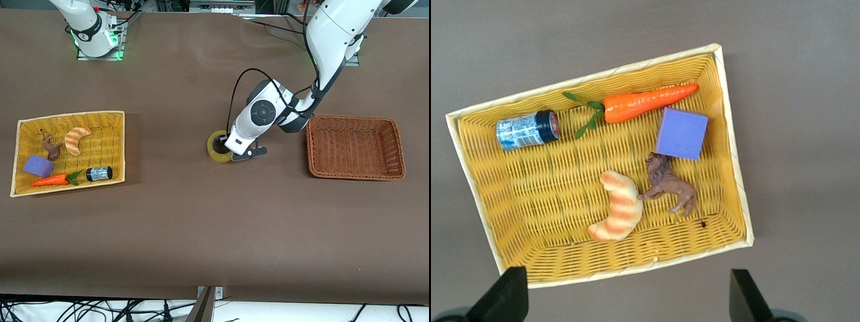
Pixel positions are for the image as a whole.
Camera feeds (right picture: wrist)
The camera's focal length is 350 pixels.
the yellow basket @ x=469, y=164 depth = 49.5 centimetres.
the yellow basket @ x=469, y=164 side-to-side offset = Left: 25.3 centimetres.
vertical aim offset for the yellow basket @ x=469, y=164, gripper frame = Up: 0.3 centimetres.
